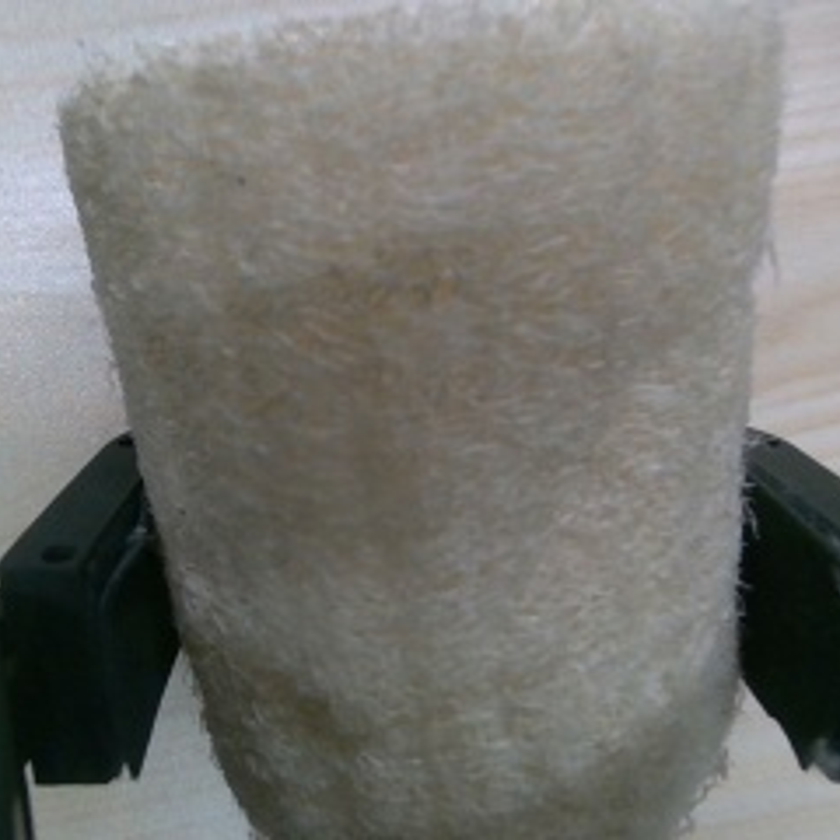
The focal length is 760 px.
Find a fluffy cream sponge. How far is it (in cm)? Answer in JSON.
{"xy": [425, 201], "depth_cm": 5.0}
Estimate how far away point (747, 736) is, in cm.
14.2
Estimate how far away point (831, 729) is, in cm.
7.2
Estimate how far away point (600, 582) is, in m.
0.06
